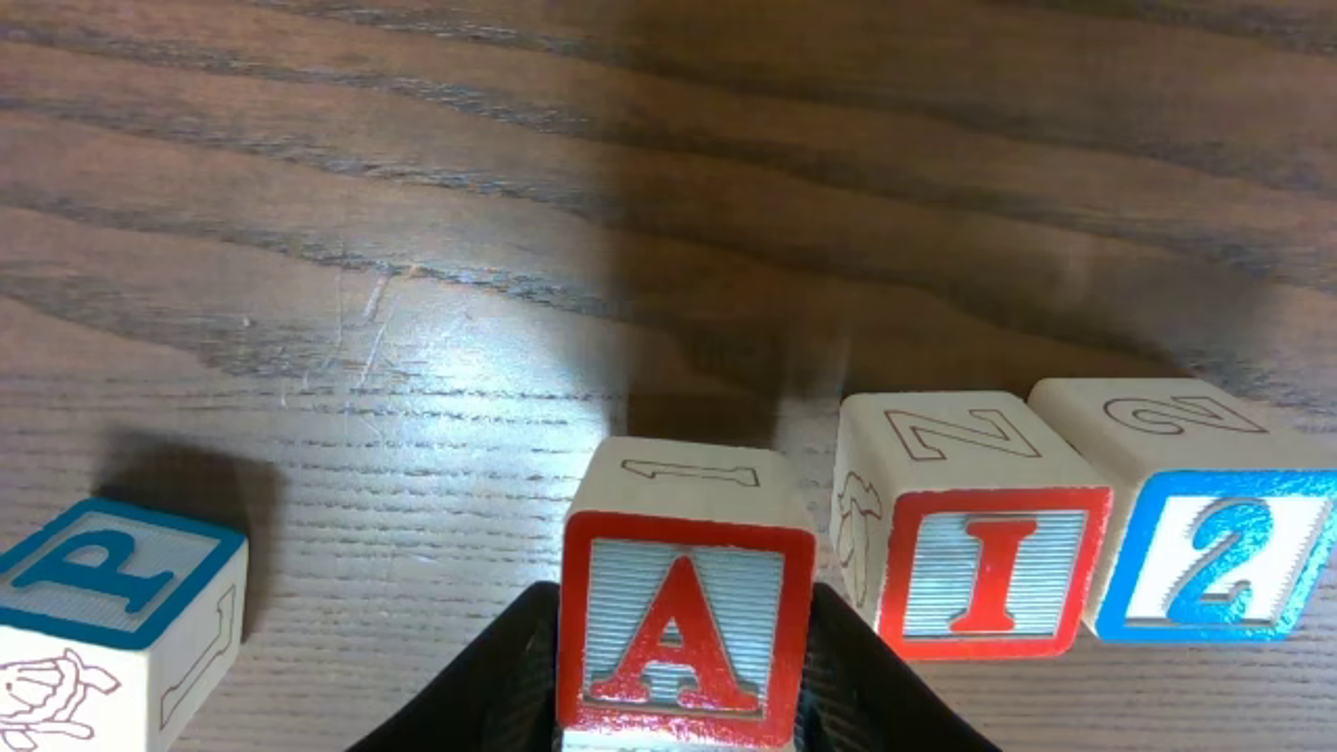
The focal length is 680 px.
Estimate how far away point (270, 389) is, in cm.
11.4
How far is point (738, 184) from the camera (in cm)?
10.2
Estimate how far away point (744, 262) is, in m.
0.11
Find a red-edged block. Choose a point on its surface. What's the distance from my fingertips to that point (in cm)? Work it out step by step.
Where the fingertips would meet: at (666, 617), depth: about 9.5 cm
Red-edged block: at (1005, 512), depth: about 8.8 cm
Forward = object depth - fingertip depth = 8.8 - 9.5 = -0.7 cm
Right of the fingertips: about 4.5 cm
Down from the fingertips: about -1.6 cm
Distance = sqrt(forward^2 + right^2 + down^2) = sqrt((-0.7)^2 + 4.5^2 + (-1.6)^2) = 4.8 cm
